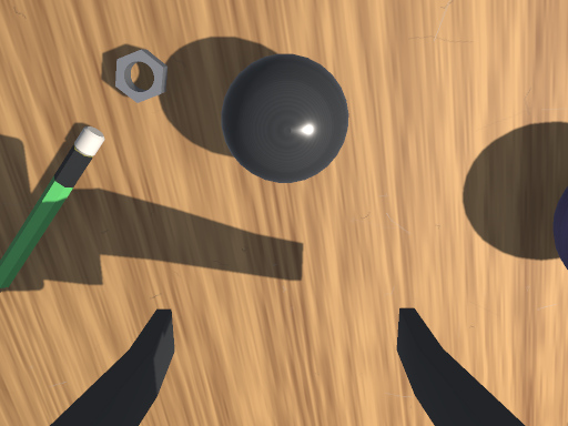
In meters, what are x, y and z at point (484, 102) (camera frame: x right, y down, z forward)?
(0.077, -0.042, 0.185)

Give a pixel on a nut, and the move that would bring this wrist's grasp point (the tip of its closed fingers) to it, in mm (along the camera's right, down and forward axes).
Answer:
(128,82), offset (-56, -87, 7)

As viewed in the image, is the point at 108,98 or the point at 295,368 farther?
the point at 295,368

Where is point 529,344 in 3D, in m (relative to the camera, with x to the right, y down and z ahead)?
(0.113, 0.061, 0.222)

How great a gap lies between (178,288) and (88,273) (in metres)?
0.038

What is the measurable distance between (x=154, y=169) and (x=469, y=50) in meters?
0.128

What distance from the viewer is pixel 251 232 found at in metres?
0.199

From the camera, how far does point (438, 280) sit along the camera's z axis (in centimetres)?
20.9

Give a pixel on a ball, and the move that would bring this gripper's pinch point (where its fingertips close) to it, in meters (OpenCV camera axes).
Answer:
[284, 118], offset (0.000, -0.068, -0.024)

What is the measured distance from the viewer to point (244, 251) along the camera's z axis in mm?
202

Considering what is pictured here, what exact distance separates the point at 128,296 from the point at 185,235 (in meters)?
0.039

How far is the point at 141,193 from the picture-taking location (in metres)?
0.192

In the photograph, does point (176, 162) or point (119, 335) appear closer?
point (176, 162)

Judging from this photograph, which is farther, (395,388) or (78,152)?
(395,388)

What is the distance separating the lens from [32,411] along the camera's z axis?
0.225m

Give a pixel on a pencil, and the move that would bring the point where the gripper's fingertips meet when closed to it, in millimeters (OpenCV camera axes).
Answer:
[49,203], offset (-90, -44, 19)

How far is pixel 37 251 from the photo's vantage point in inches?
7.84

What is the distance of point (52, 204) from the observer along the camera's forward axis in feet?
0.606

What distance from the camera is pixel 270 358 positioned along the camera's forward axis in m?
0.220
